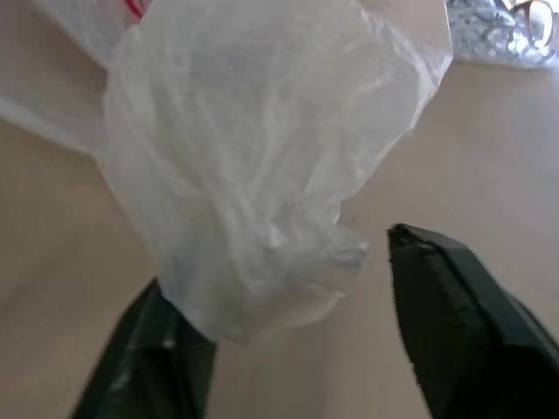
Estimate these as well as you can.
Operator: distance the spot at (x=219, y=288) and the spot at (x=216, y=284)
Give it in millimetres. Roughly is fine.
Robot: 1 millimetre.
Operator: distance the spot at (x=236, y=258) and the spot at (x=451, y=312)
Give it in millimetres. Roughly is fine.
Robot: 42 millimetres.
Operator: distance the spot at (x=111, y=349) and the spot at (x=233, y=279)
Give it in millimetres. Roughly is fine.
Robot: 25 millimetres.
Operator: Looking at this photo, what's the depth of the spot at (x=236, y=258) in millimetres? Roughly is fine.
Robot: 66 millimetres.
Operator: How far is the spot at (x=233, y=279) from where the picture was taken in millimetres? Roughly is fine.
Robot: 66 millimetres.
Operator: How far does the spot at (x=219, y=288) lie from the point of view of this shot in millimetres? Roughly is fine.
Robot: 65 millimetres.
